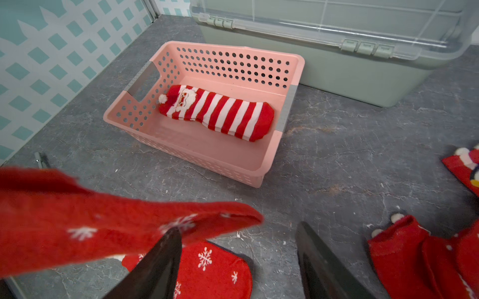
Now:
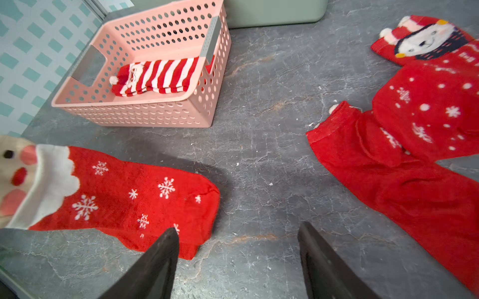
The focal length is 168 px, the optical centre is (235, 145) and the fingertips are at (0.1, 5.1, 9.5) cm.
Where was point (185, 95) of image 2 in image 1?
[257, 171]
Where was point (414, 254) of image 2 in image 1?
out of view
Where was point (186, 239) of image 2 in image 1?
out of view
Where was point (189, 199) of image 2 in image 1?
[226, 276]
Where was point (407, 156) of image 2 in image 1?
out of view
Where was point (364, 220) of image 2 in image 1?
out of view
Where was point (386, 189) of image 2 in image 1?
out of view
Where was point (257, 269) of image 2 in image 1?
out of view
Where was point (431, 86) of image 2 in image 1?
out of view
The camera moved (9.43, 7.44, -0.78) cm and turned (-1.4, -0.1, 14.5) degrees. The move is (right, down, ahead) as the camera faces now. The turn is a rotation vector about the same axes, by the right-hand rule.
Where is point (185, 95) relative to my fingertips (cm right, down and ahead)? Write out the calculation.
Same point in image 1: (257, 171)
Lens distortion: small
Without the rotation = (257, 171) rotated by (1.4, 0.1, -14.5) degrees = (263, 161)
Parallax in x = 263 − 185 = 78 px
Pixels from centre = 263 − 235 = 28 px
Depth = (focal length × move right − pixels from centre × move ahead) ÷ parallax = (168 × 9.43 − 28 × (-0.78)) ÷ 78 = (1584.24 − (-21.84)) ÷ 78 = 1606.08 ÷ 78 = 20.6 cm
Right of the camera ≈ -6.2 cm
Down from the camera ≈ -5.7 cm
Offset = (right, down, depth) − fingertips = (-6.2, -5.7, 20.6) − (0.1, 5.1, 9.5) = (-6.3, -10.8, 11.1) cm
Is that point where the fingertips would close? no
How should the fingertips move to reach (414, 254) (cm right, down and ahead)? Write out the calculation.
Same point in image 1: out of view, so can't triangulate
Depth ≈ 15.7 cm
Right of the camera ≈ 16.8 cm
Down from the camera ≈ 9.6 cm
Offset = (right, down, depth) − fingertips = (16.8, 9.6, 15.7) − (0.1, 5.1, 9.5) = (16.7, 4.5, 6.2) cm
Is that point where the fingertips would close? no
